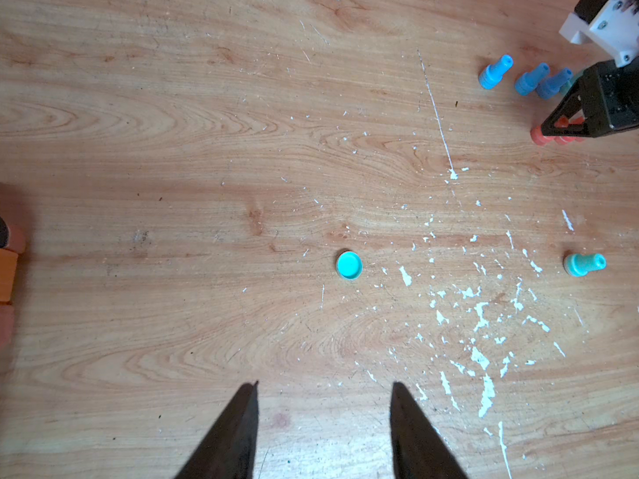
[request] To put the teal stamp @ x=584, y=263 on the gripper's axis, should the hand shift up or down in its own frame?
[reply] Move the gripper down.
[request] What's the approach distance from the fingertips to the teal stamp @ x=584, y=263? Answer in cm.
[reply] 23.2 cm from the fingertips.
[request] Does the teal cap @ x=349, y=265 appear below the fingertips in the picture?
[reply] No.
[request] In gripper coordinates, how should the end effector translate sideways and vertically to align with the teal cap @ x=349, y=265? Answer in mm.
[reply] Shift 29 mm to the right and 75 mm down.
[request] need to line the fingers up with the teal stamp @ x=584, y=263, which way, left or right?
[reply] I'd say right.
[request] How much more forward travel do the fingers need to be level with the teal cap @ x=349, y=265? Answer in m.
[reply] Looks like 0.188 m.
